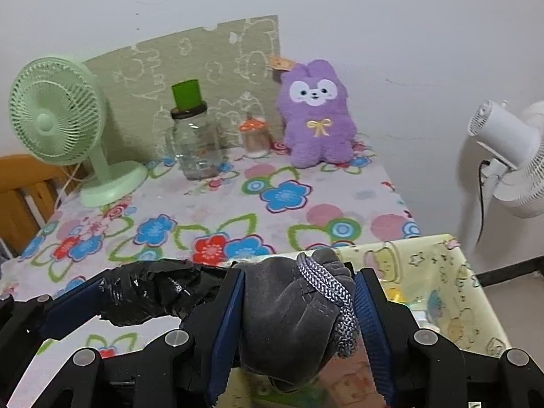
<question>If the white fan at x=538, y=148 were spun around to face directly away from the purple plush toy at x=312, y=104, which side of the picture would it be facing, left or right?</question>
<answer>right</answer>
<question>Which side of the white fan at x=538, y=148 is the inner side, facing the purple plush toy at x=312, y=104, in the image, left or right?</question>
<answer>left</answer>
